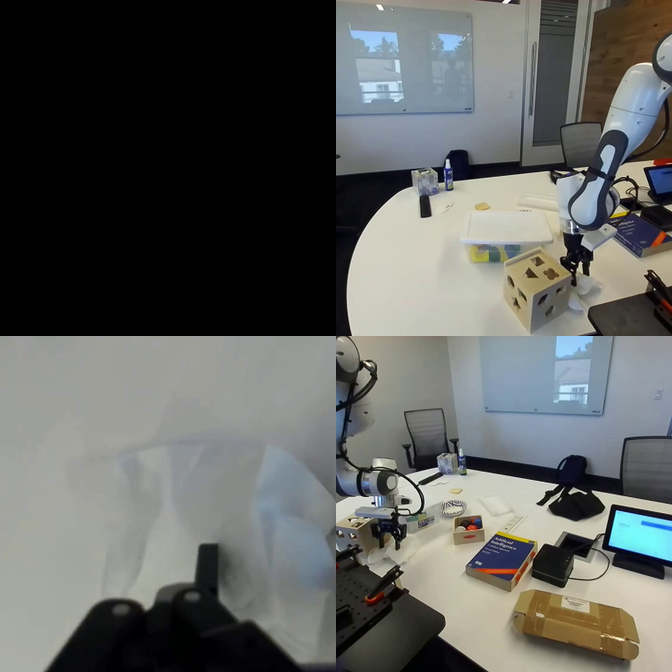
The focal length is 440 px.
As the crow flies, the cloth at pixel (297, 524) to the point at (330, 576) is 0.025 metres.
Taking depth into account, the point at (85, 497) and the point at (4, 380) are 0.063 metres apart.
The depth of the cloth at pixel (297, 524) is 0.177 metres.
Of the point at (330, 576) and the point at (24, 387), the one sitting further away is the point at (24, 387).
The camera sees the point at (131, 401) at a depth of 0.202 metres.
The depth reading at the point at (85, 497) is 0.205 metres.
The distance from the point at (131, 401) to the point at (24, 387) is 0.048 metres.
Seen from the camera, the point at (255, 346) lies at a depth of 0.196 metres.
